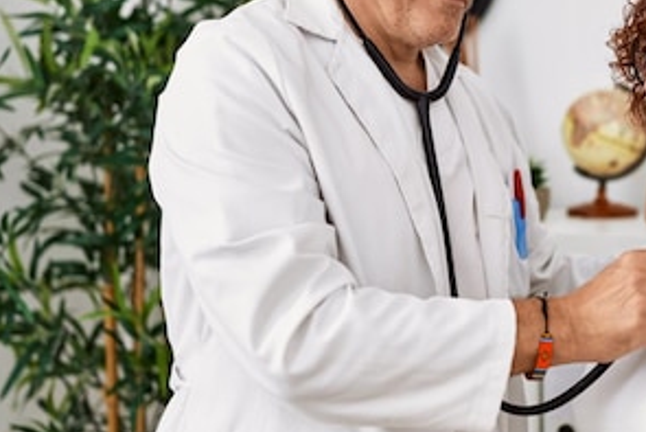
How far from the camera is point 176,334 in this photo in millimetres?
1591

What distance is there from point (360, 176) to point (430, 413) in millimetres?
289

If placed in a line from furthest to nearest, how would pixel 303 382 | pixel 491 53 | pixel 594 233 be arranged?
pixel 491 53, pixel 594 233, pixel 303 382

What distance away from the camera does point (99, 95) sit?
8.27 feet

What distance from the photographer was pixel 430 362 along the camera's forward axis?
134 centimetres

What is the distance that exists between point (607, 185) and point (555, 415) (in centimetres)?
52

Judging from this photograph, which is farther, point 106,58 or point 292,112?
point 106,58

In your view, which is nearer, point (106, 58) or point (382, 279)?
point (382, 279)

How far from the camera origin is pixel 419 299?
1.39m

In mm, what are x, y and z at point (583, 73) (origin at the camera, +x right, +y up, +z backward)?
(491, 269, -2521)

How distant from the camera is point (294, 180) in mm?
1414

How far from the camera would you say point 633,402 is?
4.56 feet

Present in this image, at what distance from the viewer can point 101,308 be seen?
266cm

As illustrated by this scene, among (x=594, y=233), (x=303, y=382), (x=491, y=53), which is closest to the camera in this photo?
(x=303, y=382)

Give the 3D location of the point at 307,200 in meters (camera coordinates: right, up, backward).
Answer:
(-0.02, 0.02, -1.41)

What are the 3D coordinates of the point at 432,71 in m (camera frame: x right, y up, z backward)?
(0.14, 0.18, -1.71)

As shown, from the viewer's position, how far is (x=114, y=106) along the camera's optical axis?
258 centimetres

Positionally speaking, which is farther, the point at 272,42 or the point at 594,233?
the point at 594,233

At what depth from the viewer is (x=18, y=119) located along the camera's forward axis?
2697mm

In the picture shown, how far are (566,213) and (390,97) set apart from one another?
3.18 ft

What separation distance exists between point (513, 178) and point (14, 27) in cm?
133

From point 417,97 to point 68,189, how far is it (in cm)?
137

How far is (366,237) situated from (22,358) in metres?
1.14
